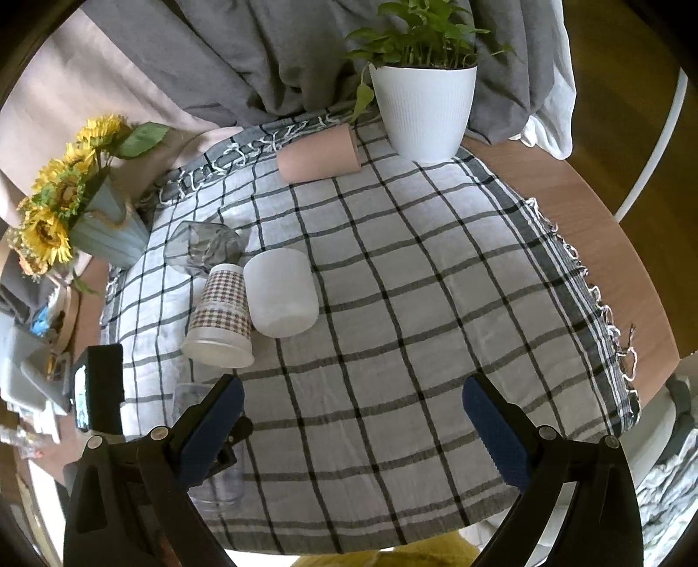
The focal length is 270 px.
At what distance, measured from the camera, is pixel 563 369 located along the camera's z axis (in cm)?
19.7

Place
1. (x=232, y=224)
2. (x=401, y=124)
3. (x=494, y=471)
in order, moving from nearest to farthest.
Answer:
(x=494, y=471) → (x=401, y=124) → (x=232, y=224)

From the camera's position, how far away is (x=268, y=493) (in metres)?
0.198

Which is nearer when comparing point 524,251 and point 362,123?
point 524,251

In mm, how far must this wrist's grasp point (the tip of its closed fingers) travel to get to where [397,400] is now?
111

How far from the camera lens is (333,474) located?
20.0cm

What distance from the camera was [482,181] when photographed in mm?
307

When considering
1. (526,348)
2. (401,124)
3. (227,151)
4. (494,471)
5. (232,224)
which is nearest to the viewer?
(494,471)

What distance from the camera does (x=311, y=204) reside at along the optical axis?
0.338 m

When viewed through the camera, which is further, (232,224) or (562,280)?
(232,224)

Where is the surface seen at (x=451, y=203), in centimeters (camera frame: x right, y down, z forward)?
(12.3, -11.9, 30.0)

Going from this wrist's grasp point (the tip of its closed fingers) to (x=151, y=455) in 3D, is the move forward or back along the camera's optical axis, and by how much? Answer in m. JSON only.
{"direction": "back", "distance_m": 0.077}

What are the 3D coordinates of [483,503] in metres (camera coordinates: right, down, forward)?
(0.115, 0.178, 0.164)

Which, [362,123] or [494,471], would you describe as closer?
[494,471]

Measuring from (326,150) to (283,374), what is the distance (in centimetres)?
27.1

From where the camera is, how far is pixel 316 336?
25.8cm

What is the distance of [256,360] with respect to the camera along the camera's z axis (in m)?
0.258

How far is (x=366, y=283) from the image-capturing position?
274 millimetres

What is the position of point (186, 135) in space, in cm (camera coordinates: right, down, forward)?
(-32.4, -32.1, 37.5)

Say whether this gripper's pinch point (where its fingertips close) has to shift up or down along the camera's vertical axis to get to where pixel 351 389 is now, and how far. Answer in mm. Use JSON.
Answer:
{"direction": "down", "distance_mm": 44}

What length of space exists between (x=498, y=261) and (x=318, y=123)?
1.238 ft

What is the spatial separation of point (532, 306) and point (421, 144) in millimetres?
249

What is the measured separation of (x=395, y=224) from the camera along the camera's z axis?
30.0 centimetres

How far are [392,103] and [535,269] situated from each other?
260 millimetres

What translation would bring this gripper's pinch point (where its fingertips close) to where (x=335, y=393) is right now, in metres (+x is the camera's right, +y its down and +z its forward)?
(-0.016, 0.048, 0.103)

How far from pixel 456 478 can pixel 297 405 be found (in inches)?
6.27

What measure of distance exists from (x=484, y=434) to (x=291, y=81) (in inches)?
19.78
